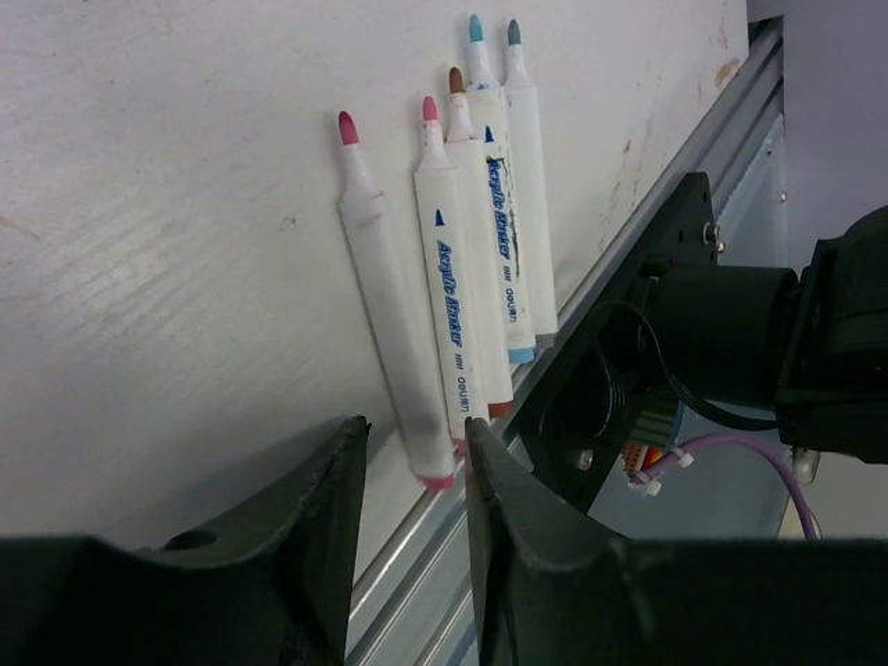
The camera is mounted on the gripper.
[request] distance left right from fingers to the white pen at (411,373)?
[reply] 0.4 centimetres left
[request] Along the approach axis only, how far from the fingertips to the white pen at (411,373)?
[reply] 1.8 centimetres
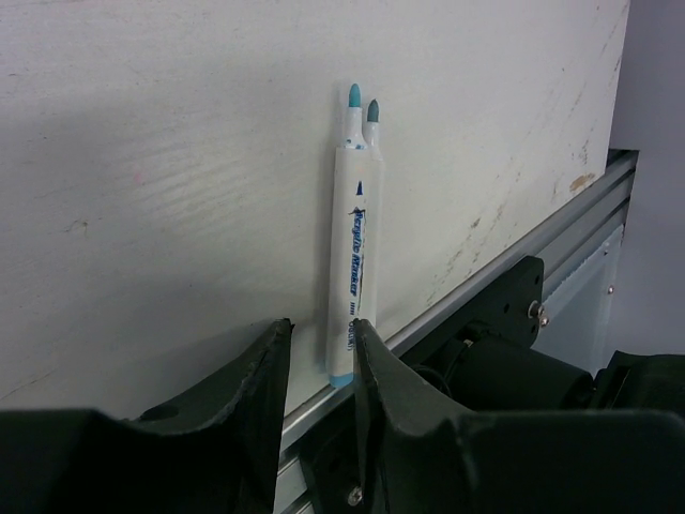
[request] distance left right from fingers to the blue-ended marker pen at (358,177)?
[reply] 1.2 centimetres right
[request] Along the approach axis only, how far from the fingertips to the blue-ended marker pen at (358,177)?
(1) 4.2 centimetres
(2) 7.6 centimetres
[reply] 1
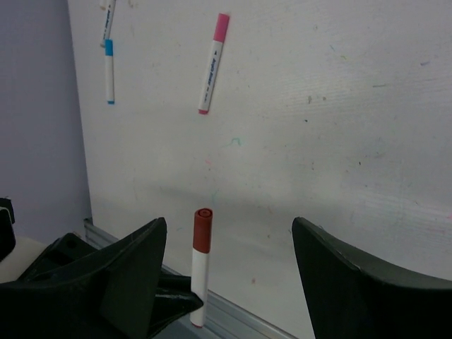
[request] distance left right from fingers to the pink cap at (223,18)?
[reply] 0.9 centimetres left
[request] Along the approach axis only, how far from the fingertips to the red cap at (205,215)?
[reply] 1.2 centimetres
